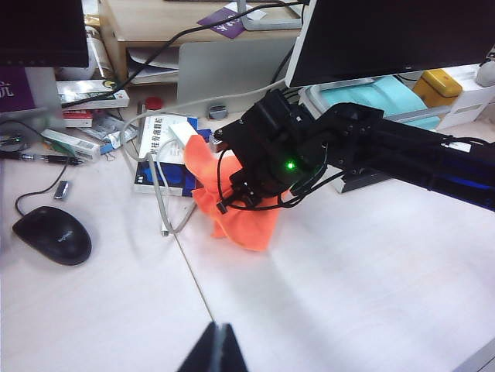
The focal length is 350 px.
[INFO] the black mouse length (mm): 104
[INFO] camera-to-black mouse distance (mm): 466
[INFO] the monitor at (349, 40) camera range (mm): 534
